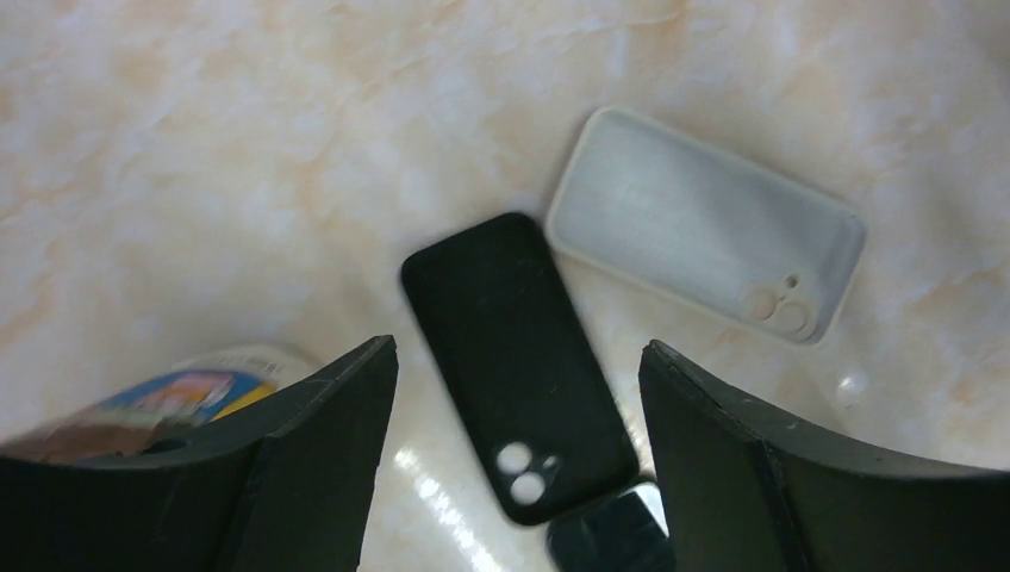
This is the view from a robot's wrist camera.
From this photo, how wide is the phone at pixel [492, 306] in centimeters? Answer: 7.4
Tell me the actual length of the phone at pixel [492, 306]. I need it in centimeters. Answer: 15.3
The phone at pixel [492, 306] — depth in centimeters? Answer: 26.2
